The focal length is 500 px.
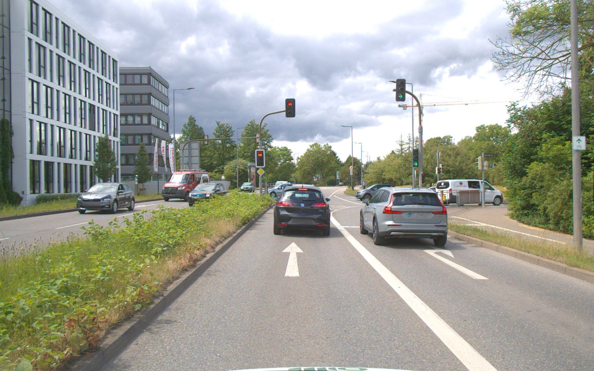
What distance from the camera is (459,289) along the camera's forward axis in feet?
24.9

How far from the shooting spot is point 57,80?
166 ft

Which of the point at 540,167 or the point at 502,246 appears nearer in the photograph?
the point at 502,246

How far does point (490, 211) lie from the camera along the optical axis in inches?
1134

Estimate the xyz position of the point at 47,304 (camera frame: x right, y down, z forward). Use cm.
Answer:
(-229, 105, 450)

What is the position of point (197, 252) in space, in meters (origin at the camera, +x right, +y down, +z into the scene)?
(-1.78, 1.13, 8.48)

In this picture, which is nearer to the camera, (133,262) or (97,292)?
(97,292)

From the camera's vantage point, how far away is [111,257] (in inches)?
282

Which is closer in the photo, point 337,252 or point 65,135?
point 337,252

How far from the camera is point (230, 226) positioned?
563 inches

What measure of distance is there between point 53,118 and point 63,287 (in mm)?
50667

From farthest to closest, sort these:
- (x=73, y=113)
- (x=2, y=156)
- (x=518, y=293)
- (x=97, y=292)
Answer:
(x=73, y=113), (x=2, y=156), (x=518, y=293), (x=97, y=292)

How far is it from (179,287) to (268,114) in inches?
1051

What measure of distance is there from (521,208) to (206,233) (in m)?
16.7

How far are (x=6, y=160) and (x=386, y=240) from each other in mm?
41363

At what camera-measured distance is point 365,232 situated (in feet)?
51.3

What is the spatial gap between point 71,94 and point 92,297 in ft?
179

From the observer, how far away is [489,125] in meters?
78.7

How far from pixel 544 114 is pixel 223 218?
15386 mm

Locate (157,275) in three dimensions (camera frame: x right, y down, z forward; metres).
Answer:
(-1.98, 1.21, 6.83)

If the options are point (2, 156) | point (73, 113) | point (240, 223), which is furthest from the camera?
point (73, 113)

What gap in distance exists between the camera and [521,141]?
22.9 m

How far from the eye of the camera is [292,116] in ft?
106
